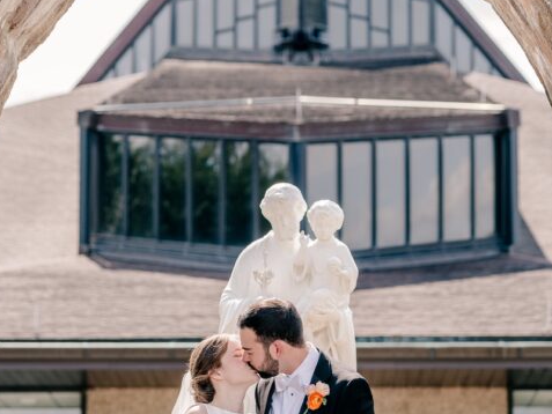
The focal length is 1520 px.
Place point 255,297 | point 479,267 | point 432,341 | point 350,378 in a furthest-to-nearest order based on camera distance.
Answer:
point 479,267
point 432,341
point 255,297
point 350,378

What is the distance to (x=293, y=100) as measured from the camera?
58.3 feet

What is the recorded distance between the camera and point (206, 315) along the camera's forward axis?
46.6 feet

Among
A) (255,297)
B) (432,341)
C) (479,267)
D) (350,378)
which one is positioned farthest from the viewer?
(479,267)

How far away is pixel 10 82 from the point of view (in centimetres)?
720

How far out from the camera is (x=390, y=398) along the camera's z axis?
14.7 meters

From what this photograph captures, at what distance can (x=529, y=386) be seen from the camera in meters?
15.1

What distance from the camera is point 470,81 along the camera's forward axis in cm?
2245

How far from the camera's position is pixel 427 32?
2426cm

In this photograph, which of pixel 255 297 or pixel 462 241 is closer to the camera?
pixel 255 297

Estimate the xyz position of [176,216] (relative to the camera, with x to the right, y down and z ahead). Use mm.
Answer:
(-1141, 113, 17430)

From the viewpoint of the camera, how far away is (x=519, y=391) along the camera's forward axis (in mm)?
15217

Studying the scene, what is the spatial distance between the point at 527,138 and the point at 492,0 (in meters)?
13.5

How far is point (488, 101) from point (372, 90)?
1457 millimetres

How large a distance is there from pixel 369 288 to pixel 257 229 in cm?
241

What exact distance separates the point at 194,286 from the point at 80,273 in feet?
4.24

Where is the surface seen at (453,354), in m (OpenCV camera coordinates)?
(1.52, 1.27, 13.10)

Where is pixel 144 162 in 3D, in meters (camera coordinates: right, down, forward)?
(-1.53, -0.52, 17.58)

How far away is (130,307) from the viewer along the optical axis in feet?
47.5

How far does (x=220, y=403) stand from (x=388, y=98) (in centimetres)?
1211

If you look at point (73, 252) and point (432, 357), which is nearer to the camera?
point (432, 357)

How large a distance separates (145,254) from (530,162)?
18.1 feet

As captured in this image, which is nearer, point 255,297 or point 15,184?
point 255,297
